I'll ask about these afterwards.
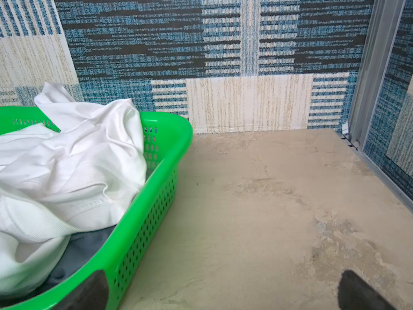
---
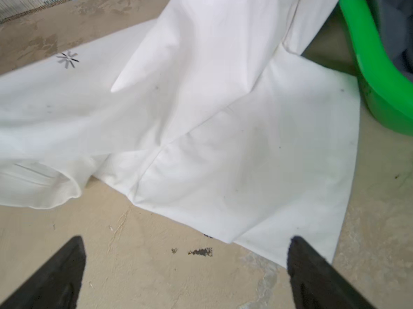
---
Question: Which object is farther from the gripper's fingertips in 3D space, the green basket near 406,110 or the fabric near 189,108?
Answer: The fabric.

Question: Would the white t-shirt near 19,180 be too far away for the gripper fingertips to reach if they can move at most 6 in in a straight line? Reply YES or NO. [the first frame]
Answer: YES.

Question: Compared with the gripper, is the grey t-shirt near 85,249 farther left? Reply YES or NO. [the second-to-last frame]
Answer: YES.

